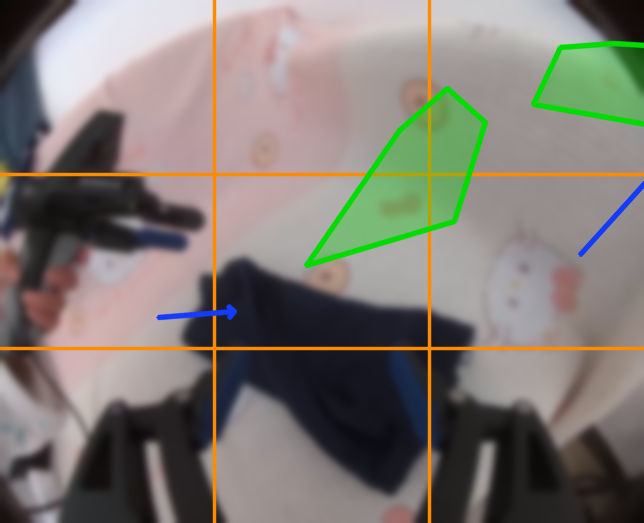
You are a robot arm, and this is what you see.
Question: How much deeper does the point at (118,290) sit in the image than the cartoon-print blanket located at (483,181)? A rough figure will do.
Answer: Around 22 cm.

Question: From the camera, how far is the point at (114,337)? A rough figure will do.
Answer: Around 33 cm.

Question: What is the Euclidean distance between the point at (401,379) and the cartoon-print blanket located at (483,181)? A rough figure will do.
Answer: Around 20 cm.

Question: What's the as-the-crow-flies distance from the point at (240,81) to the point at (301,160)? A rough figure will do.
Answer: Around 22 cm.

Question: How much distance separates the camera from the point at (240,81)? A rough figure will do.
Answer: Around 36 cm.

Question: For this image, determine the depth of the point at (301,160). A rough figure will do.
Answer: Around 41 cm.

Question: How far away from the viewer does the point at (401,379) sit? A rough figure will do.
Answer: Around 9 cm.

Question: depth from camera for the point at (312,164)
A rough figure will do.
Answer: Around 40 cm.

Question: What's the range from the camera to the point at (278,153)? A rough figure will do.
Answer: Around 43 cm.

